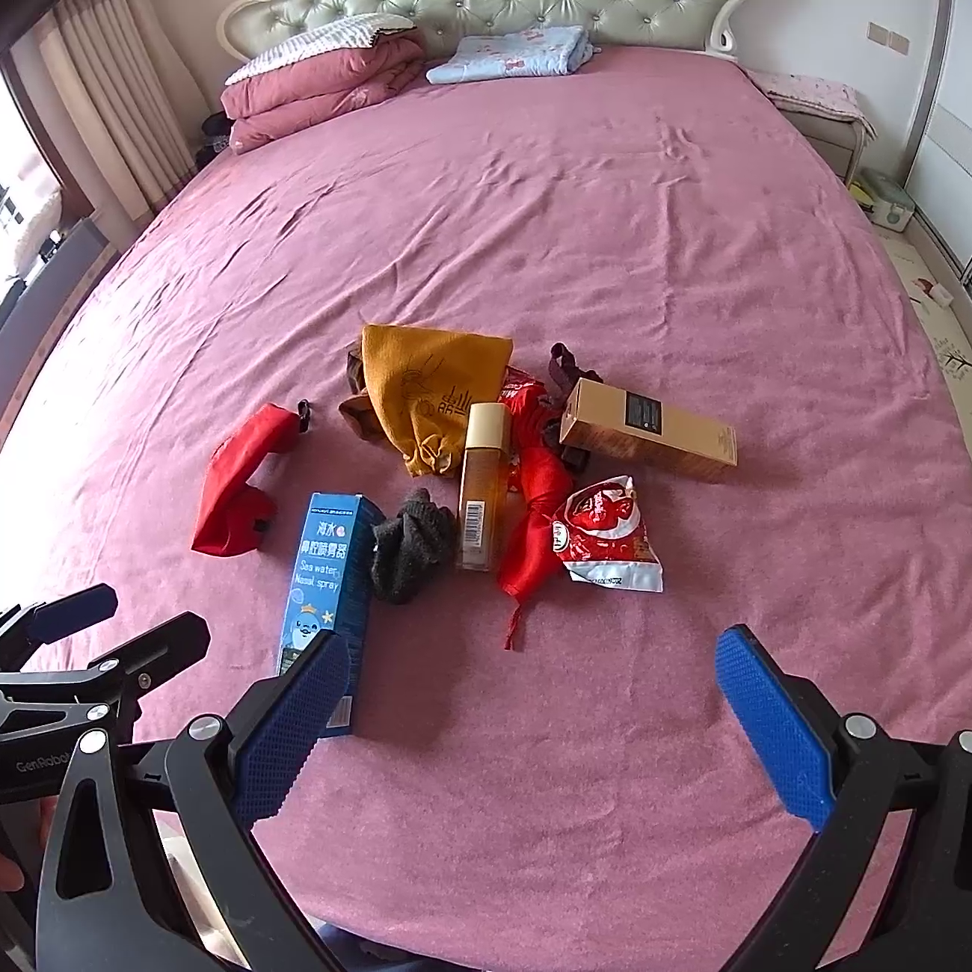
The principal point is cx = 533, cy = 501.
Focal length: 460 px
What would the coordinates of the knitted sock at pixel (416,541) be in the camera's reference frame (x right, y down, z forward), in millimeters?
[-76, 25, 293]

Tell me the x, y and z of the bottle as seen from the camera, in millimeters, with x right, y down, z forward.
[-32, -44, 322]

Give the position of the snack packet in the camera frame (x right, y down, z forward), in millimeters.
[43, 21, 292]

